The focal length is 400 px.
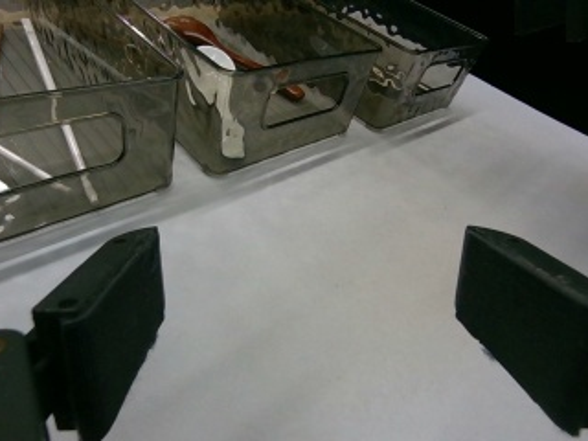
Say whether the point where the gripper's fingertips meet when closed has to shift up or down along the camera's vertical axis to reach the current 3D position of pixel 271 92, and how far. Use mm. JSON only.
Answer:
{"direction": "up", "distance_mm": 87}

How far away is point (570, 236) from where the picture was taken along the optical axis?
0.332 meters

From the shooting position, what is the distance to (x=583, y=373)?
70 millimetres

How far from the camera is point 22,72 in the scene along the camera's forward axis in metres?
0.295

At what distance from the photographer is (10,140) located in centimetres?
23.9

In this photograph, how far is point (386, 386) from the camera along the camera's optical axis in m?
0.193

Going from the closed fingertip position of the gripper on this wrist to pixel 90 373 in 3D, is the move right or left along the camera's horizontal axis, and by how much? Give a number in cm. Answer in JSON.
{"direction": "left", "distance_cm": 3.7}

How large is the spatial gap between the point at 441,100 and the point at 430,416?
33.8 cm

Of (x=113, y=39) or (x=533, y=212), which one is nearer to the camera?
(x=113, y=39)

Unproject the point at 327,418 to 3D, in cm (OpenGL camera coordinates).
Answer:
(1.5, -8.6, -17.4)

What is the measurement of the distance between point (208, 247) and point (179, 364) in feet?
0.233

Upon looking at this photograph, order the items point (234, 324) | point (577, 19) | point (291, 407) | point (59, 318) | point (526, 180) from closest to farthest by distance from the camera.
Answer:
point (59, 318), point (291, 407), point (234, 324), point (577, 19), point (526, 180)

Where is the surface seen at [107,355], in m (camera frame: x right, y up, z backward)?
(-0.031, -0.023, -0.065)

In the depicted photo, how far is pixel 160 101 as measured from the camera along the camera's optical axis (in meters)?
0.203

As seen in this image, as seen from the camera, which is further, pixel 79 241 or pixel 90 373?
pixel 79 241

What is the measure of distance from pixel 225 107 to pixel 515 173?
0.295 m

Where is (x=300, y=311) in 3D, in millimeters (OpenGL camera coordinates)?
(3, -48, -211)

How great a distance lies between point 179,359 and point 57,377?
0.121 meters

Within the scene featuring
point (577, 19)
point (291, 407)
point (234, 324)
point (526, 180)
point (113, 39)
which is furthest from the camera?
point (526, 180)

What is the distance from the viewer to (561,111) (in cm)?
57.0

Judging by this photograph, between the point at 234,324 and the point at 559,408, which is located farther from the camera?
the point at 234,324

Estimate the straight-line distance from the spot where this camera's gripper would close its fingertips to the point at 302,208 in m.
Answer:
0.158

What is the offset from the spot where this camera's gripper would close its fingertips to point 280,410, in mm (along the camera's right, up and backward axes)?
(-11, -74, -58)

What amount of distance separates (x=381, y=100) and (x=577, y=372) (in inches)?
12.62

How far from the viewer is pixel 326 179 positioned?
0.990 ft

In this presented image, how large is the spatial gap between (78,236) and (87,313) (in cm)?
16.9

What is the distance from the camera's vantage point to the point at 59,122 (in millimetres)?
172
